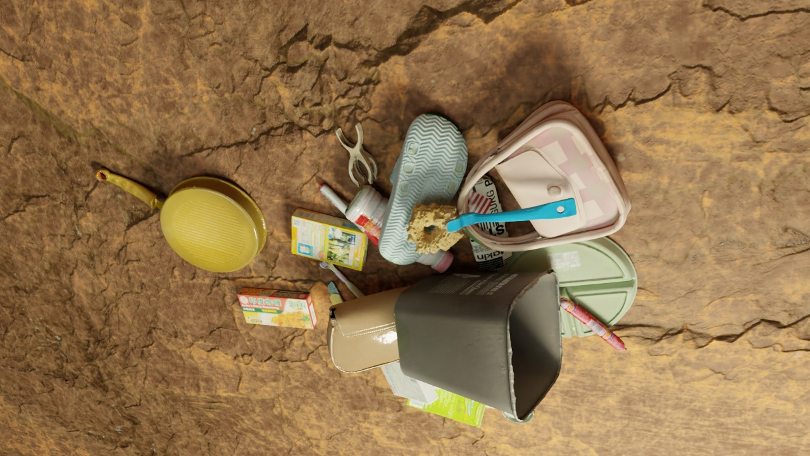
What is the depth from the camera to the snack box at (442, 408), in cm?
118.3
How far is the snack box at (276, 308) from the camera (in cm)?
119.3
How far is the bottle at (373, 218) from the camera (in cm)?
98.2
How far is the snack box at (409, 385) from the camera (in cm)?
113.1
